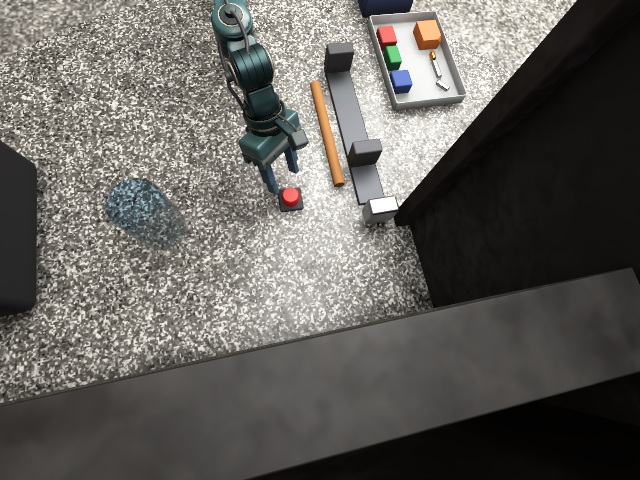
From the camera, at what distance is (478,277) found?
51.6 cm

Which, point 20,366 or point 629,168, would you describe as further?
point 20,366

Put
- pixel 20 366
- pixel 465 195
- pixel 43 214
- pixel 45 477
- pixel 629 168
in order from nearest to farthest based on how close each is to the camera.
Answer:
pixel 45 477
pixel 629 168
pixel 465 195
pixel 20 366
pixel 43 214

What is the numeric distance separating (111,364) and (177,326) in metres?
0.12

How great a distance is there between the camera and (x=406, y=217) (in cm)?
67.0

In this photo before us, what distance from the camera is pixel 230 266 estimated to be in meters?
0.67

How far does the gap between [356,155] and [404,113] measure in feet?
0.71

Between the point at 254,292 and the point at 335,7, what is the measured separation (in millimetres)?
757

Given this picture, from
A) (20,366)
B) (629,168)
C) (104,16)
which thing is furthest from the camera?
(104,16)

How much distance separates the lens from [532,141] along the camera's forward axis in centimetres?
37.3

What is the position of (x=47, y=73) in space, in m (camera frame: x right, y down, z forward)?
(-0.599, -0.366, 0.747)

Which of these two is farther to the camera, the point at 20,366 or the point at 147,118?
the point at 147,118

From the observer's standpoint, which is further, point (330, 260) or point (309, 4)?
point (309, 4)

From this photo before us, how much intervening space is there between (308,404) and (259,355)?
4.8 centimetres

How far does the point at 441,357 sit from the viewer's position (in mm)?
256

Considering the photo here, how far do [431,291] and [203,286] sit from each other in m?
0.45

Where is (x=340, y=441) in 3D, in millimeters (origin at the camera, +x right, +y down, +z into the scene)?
(14, 138, 234)

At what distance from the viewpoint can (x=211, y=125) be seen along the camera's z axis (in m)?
0.75

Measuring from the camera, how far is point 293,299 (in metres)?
0.66

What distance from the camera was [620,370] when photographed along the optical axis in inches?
10.50

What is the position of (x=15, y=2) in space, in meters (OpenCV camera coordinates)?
(-0.707, -0.552, 0.791)

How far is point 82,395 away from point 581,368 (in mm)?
363

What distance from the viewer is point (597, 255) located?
0.32 meters
